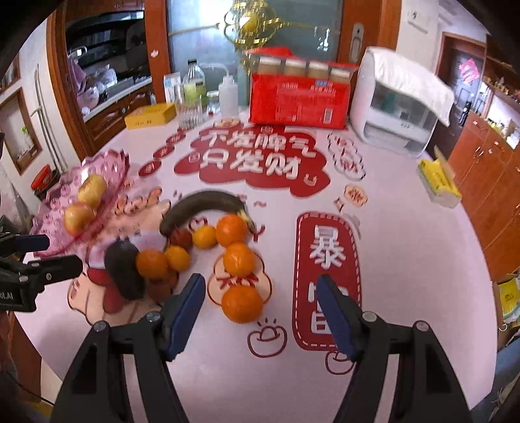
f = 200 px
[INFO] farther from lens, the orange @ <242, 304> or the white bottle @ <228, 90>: the white bottle
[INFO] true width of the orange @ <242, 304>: 0.044 m
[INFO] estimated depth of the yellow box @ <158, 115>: 0.513 m
